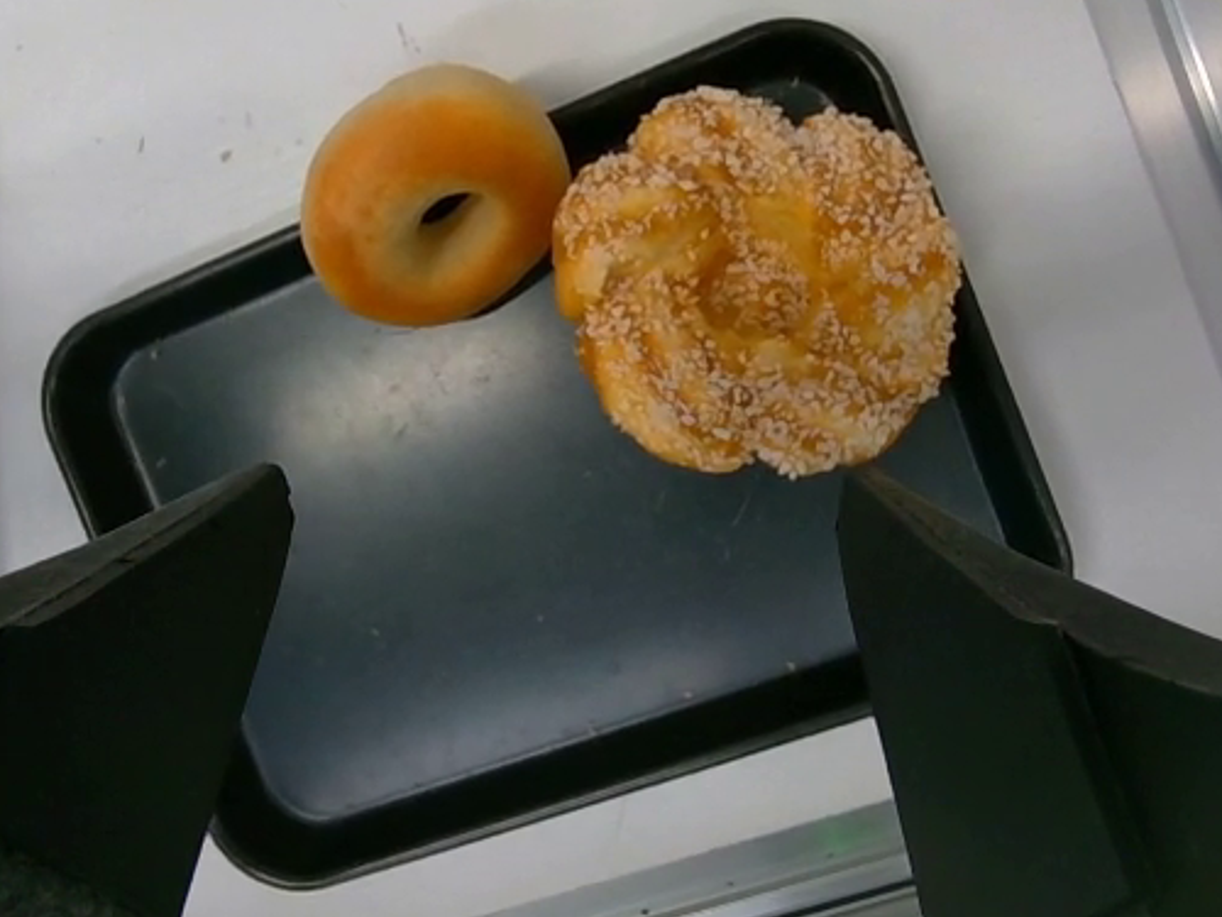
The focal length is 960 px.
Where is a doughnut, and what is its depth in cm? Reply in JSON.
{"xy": [436, 184], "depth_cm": 29.9}
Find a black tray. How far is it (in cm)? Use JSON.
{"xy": [534, 619], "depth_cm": 37.2}
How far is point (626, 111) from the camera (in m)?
0.340
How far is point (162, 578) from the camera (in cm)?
11.0
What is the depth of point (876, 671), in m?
0.129
